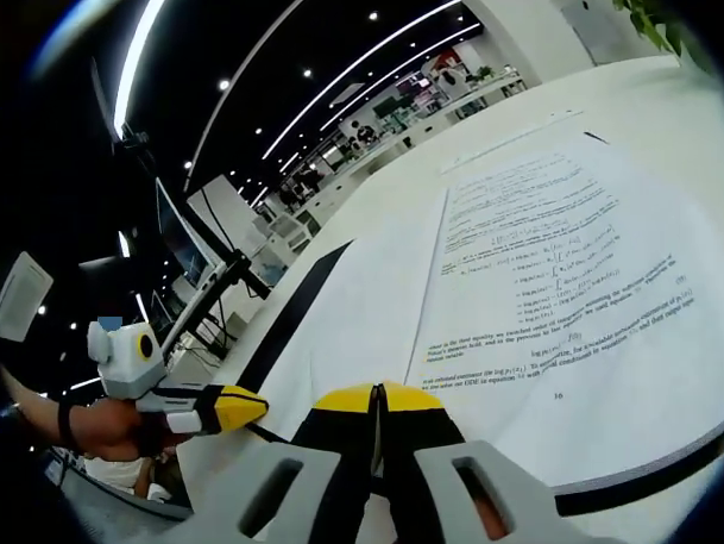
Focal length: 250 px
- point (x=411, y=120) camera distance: 276.4 centimetres
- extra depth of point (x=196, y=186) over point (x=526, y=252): 390.1 centimetres
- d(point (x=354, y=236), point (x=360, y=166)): 243.4 centimetres
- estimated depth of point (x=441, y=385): 10.2 centimetres
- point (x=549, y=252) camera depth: 10.9 centimetres
